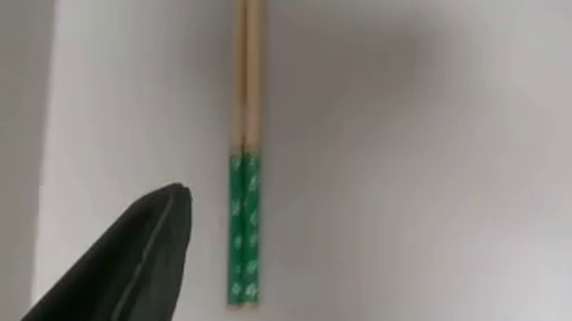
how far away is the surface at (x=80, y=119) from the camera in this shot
11.9 inches
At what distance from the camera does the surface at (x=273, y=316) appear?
11.5 inches
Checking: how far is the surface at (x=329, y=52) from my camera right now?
11.9 inches
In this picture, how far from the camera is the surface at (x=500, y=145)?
11.5 inches
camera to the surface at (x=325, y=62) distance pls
11.9 inches
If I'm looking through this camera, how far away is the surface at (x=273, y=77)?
11.9 inches
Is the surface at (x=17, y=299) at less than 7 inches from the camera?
no
